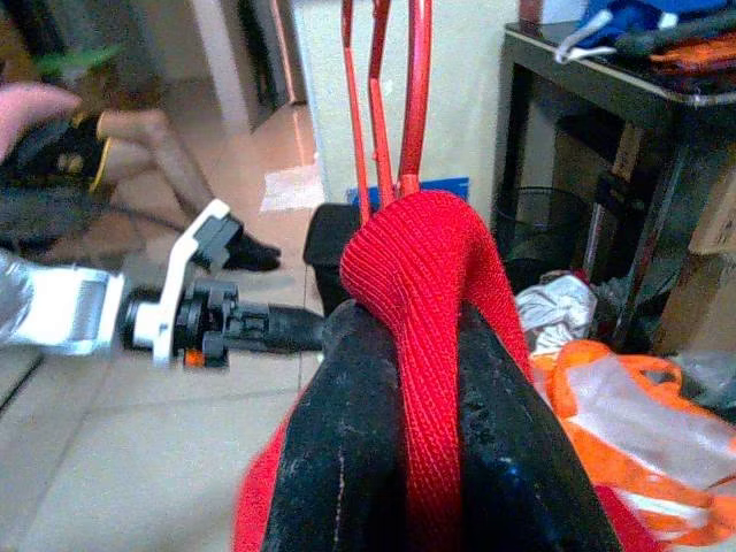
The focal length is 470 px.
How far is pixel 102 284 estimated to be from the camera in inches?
13.06

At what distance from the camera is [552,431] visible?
59 millimetres

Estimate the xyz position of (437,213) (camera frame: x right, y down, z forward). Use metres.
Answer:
(0.012, -0.010, 0.077)

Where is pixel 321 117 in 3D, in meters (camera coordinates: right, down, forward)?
(-0.130, -0.431, 1.298)

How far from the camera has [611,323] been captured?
0.883m

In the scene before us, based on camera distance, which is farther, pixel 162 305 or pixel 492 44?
pixel 492 44

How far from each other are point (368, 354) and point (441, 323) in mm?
11

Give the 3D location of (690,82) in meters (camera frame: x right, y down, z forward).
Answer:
(0.466, -0.273, 0.664)

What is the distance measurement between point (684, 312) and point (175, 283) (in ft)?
2.971

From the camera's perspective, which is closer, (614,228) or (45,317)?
(45,317)

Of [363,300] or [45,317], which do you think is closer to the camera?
[363,300]

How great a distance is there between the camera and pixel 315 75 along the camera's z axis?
1233 mm

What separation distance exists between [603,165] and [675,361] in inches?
18.97

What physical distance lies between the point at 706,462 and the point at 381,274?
0.866 metres

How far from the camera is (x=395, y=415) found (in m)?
0.060

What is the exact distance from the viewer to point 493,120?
4.416 feet

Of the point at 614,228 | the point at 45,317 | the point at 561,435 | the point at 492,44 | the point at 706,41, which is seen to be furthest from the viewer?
the point at 492,44

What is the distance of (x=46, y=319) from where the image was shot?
1.028 feet

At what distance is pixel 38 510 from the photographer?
98.9 cm

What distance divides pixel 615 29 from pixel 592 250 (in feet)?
1.476

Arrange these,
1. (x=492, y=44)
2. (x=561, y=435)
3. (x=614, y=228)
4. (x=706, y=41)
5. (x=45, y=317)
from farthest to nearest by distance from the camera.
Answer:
(x=492, y=44)
(x=614, y=228)
(x=706, y=41)
(x=45, y=317)
(x=561, y=435)

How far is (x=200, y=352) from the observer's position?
0.341 metres

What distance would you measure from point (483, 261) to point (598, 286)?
1064 millimetres
